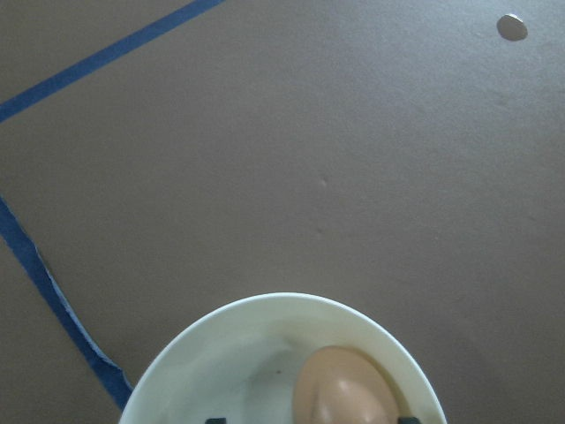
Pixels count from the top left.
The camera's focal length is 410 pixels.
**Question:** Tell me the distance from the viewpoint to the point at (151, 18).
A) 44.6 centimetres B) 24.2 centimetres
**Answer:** B

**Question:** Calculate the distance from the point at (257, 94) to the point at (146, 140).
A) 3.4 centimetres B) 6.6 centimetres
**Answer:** B

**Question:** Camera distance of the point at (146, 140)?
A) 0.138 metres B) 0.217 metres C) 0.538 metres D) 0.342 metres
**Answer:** B

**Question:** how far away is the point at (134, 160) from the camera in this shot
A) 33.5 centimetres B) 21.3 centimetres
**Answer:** B

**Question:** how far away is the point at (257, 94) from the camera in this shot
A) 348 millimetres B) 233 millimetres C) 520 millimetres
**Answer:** B

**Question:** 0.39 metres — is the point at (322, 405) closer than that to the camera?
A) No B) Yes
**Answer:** B

